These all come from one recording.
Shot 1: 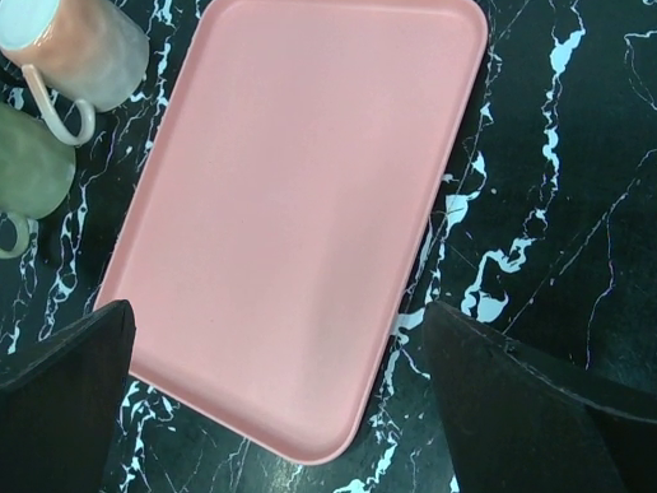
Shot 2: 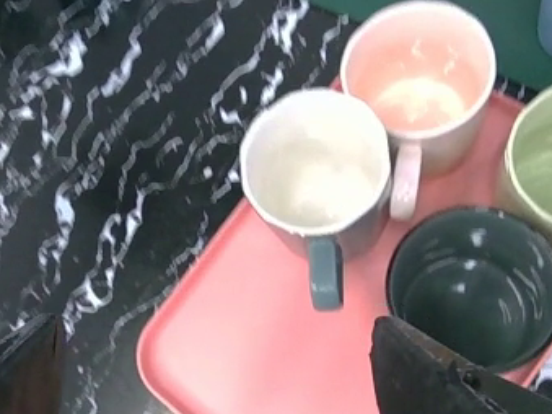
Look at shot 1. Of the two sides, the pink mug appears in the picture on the left.
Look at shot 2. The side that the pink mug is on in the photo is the right.
